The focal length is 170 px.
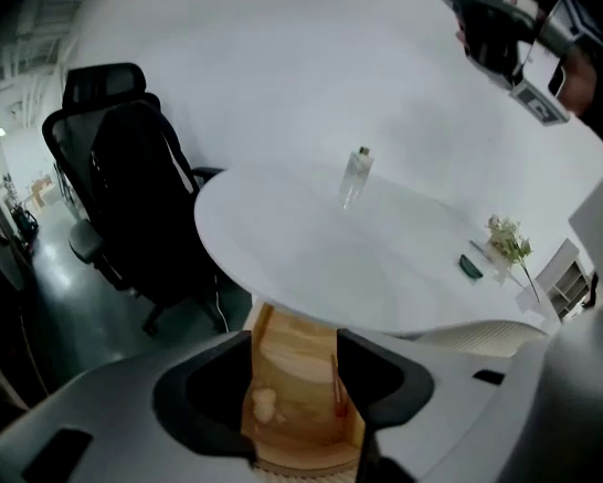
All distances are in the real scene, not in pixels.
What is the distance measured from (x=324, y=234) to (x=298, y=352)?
0.843 ft

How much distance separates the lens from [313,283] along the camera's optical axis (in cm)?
16.1

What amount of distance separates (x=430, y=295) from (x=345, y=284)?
0.12 m

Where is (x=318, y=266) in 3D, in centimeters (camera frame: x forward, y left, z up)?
(18.1, -1.9, -2.8)

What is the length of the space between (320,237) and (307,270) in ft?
0.22

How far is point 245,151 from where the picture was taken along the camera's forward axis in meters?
0.66

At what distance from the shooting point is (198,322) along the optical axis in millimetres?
825

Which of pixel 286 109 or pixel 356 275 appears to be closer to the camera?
pixel 356 275

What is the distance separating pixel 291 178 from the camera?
38.4cm

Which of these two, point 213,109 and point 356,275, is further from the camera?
point 213,109

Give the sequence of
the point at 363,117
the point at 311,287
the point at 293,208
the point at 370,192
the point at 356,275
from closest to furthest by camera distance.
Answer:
the point at 311,287
the point at 356,275
the point at 293,208
the point at 370,192
the point at 363,117

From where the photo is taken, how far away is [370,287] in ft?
0.56

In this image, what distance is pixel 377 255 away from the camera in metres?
0.22

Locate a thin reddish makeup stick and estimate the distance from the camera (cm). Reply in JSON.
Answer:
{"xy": [336, 387], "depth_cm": 26.1}

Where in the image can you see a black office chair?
(117, 179)

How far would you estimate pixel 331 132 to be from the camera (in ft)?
1.80

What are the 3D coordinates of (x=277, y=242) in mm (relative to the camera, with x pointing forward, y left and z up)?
(200, 29, -1)

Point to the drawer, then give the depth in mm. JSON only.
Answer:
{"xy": [288, 355], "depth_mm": 300}

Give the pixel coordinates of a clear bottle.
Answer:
(357, 175)

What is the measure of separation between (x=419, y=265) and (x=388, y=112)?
1.794 ft

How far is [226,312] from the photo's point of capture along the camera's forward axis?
894 millimetres
